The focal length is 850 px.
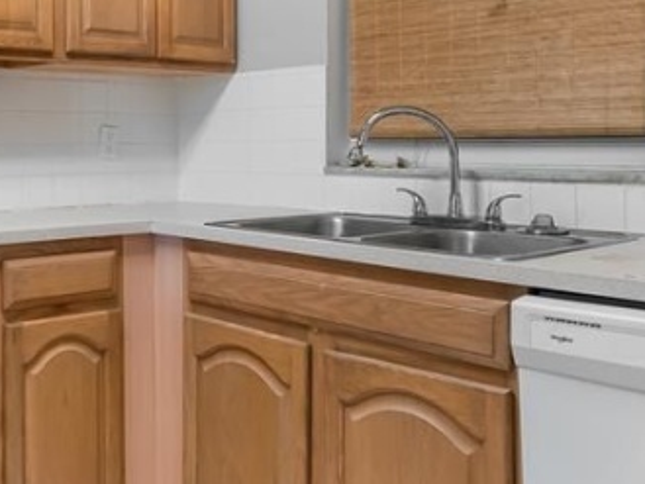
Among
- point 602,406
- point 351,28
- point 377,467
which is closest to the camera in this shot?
point 602,406

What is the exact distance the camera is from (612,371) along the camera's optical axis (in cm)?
147

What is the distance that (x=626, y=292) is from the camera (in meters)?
1.47

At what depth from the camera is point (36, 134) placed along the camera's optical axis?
2565mm

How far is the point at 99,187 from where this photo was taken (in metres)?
2.76

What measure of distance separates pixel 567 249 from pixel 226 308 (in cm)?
78

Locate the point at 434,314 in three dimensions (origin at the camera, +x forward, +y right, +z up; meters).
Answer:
(1.70, 0.19, -0.13)

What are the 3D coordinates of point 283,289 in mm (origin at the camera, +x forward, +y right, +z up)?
(1949, -98, -102)

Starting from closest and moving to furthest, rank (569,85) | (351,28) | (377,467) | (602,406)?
(602,406)
(377,467)
(569,85)
(351,28)

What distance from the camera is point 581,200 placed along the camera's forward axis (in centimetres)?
213

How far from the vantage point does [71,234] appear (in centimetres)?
206

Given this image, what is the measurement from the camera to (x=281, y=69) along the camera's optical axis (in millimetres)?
2676

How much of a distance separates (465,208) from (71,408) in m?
1.14

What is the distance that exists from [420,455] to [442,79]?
1.08 m

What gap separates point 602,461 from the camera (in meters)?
1.51

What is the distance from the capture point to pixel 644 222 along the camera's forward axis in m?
2.04

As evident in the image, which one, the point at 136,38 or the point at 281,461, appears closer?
the point at 281,461

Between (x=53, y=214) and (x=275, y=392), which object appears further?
(x=53, y=214)

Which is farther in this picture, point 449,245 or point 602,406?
point 449,245

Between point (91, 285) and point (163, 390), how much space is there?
357 millimetres

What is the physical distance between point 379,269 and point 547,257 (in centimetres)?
31

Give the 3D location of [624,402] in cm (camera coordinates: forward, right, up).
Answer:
(148, 45, -24)

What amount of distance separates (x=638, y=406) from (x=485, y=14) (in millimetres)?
1190
